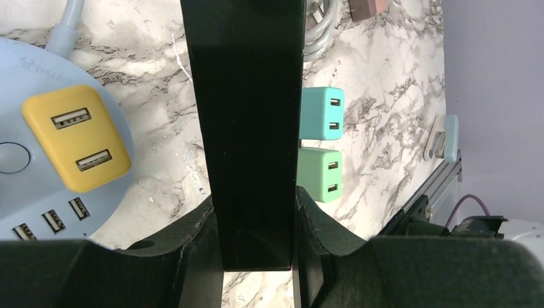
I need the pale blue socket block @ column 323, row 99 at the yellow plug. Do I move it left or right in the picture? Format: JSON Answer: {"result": "left"}
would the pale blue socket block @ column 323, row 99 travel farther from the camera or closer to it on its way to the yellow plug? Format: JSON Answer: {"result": "closer"}
